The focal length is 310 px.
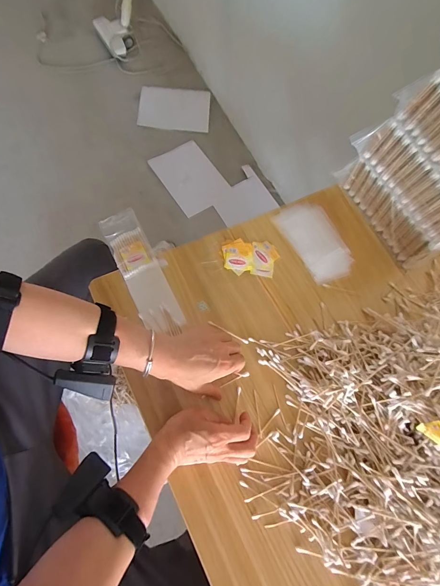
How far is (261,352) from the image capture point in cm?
49.9

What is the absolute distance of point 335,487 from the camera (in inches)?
17.41

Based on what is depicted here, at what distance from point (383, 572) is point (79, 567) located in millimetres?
394

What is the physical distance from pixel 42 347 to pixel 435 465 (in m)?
0.519

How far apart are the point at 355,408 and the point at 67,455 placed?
449 millimetres

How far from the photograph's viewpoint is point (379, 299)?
58.0 cm

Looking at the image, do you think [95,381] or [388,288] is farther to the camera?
[388,288]

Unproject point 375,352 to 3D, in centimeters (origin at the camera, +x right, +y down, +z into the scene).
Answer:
(23.5, 9.6, 51.4)

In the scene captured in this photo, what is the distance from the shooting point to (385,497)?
43.3 cm

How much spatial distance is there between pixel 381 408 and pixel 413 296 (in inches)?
8.70

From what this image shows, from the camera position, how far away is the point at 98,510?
0.302m

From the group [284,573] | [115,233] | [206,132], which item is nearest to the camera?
[284,573]

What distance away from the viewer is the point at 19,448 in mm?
394

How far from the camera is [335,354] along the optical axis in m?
0.500

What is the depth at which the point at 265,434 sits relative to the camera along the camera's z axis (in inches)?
18.15

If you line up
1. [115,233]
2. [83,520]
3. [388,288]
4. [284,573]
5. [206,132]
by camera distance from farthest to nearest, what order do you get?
[206,132] → [388,288] → [115,233] → [284,573] → [83,520]

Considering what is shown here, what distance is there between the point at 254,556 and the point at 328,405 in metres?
0.224

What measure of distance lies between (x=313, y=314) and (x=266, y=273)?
105mm

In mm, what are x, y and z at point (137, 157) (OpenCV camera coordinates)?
(-352, -557, 1264)

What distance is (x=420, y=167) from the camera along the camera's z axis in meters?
0.506

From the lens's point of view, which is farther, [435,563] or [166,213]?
[166,213]

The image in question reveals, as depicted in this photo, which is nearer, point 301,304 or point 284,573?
point 284,573

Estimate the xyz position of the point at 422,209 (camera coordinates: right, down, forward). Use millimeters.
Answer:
(307, -128, 536)
